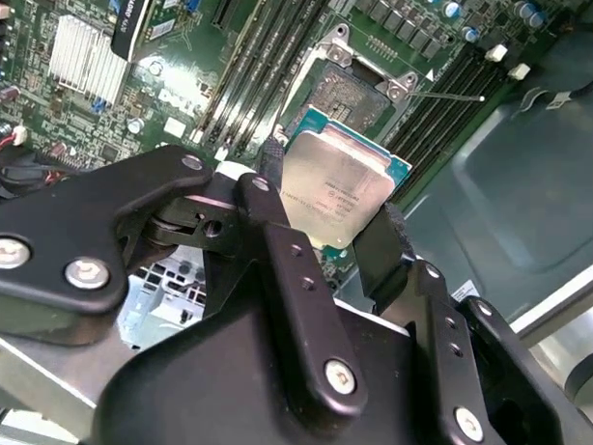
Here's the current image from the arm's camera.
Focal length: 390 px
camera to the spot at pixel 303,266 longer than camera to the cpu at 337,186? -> no
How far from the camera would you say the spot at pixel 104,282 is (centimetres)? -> about 6.1 centimetres
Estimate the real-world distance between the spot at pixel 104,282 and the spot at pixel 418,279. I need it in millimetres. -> about 85 millimetres
